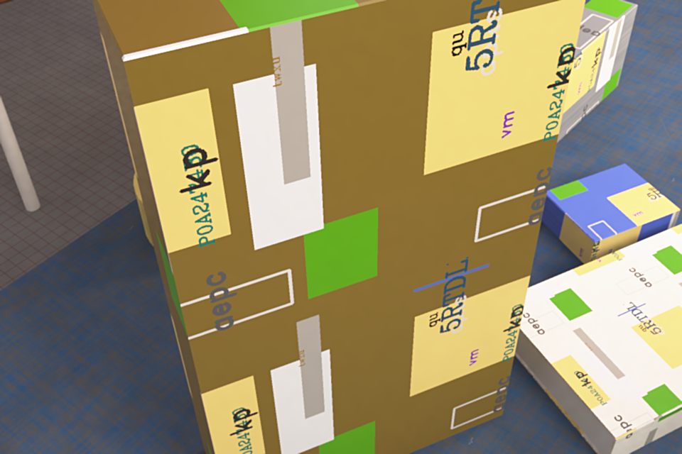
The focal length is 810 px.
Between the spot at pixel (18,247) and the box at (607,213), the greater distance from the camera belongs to the spot at pixel (18,247).
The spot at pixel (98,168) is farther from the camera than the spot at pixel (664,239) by 110 cm.
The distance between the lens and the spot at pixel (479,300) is 44 cm.
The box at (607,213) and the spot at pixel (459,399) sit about 23 cm from each other.
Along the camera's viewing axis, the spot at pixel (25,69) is 201 cm out.
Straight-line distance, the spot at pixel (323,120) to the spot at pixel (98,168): 149 cm.
